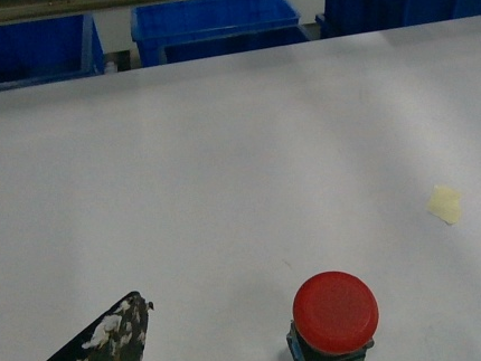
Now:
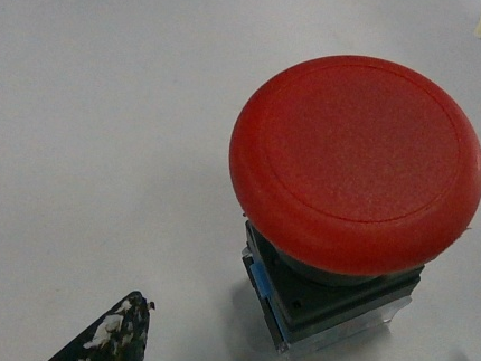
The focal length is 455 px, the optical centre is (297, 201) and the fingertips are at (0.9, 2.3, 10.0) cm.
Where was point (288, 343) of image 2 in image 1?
out of view
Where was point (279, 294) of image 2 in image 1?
[304, 357]
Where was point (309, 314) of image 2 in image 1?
out of view
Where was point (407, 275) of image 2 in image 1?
[359, 353]
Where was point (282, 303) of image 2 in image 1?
out of view
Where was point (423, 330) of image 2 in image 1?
out of view
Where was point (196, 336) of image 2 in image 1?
out of view
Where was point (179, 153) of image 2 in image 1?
[253, 274]
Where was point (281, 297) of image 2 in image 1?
[305, 358]
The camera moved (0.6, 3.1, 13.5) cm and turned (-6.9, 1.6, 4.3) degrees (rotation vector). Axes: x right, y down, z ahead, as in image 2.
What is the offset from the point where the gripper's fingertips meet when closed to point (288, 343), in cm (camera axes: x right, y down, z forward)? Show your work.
In image 1: out of view, so can't triangulate
Depth ≈ 10.5 cm
Right of the camera = (x - centre x) · depth / focal length = (288 - 297) · 10.5 / 455 = -0.2 cm
Down from the camera = (y - centre y) · depth / focal length = (343 - 201) · 10.5 / 455 = 3.3 cm
From the fingertips = (right, down, depth) - fingertips = (-0.2, 3.3, 10.5) - (0.9, 2.3, 10.0) = (-1.1, 1.0, 0.5) cm
Between the fingers? maybe
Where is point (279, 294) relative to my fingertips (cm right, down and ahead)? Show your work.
In image 1: (304, 357)
Lens distortion: small
With the camera's turn undone = (304, 357) rotated by (6.9, -1.6, -4.3) degrees = (301, 297)
Shift in x = 301 - 279 = 22 px
Pixels from centre = 301 - 297 = 4 px
Depth = (focal length · move right - pixels from centre · move ahead) / shift = (455 · 0.6 - 4 · 13.5) / 22 = (273 - 54) / 22 = 219 / 22 = 10.0 cm
Right of the camera = (x - centre x) · depth / focal length = (279 - 297) · 10.0 / 455 = -0.4 cm
Down from the camera = (y - centre y) · depth / focal length = (294 - 201) · 10.0 / 455 = 2.0 cm
From the fingertips = (right, down, depth) - fingertips = (-0.4, 2.0, 10.0) - (0.9, 2.3, 10.0) = (-1.3, -0.3, 0.0) cm
Between the fingers? yes
